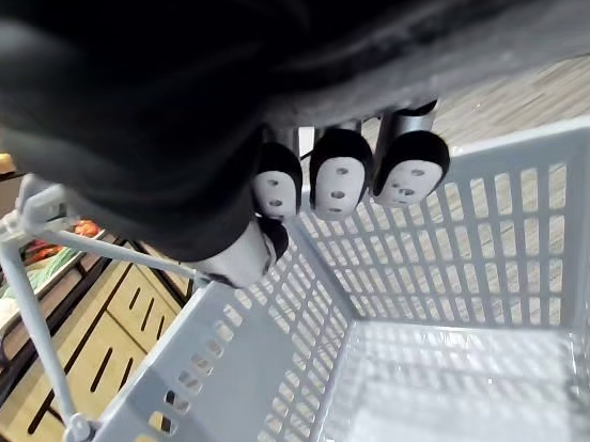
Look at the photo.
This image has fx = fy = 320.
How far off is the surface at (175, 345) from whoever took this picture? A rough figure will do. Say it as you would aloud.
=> Two hundred eleven millimetres.
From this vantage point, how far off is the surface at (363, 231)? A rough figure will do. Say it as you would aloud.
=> Two hundred ninety-seven millimetres.
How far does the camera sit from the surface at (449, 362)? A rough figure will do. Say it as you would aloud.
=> Three hundred one millimetres.
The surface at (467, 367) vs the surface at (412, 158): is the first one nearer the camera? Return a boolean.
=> False
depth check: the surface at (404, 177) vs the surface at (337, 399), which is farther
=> The surface at (337, 399).
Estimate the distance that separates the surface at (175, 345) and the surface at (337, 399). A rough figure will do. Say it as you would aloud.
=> One hundred ninety-three millimetres.
